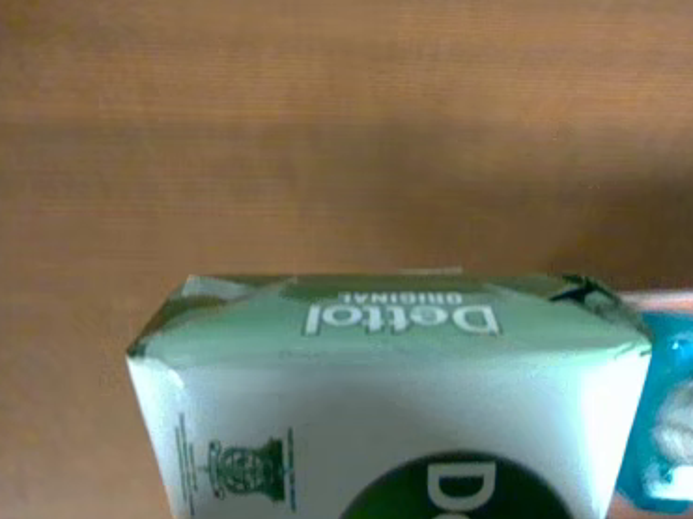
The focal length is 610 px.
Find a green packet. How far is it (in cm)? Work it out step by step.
Location: (387, 413)
Edges: (157, 462), (619, 462)
Apparent size = 619 - 157 = 462 px
Real size ≈ 5.1 cm
Depth = focal length · real size / apparent size = 610 · 5.1 / 462 = 6.7 cm
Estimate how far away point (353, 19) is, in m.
0.339
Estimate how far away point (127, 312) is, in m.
0.327
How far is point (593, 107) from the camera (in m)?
0.353
